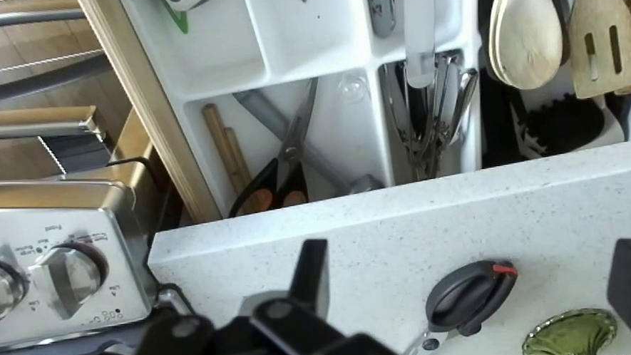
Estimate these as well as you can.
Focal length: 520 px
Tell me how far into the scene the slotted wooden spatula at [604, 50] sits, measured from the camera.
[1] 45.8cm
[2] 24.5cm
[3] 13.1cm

1

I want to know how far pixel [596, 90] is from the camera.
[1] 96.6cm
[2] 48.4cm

2

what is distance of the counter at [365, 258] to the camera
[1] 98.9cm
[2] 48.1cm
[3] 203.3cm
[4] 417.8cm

2

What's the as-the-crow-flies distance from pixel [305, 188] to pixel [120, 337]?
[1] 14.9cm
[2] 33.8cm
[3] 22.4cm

3

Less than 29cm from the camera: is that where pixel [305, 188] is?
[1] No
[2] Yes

1

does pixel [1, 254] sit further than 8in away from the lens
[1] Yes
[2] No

1

